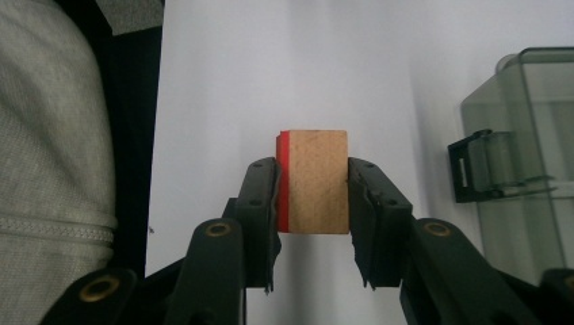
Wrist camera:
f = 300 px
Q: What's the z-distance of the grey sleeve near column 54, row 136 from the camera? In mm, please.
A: 185 mm
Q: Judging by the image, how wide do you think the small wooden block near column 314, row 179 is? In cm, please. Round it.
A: 2 cm
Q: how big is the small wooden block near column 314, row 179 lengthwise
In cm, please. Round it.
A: 3 cm
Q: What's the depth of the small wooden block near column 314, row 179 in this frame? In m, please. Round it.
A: 0.08 m
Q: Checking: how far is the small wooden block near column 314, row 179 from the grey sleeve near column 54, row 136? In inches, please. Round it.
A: 7 in
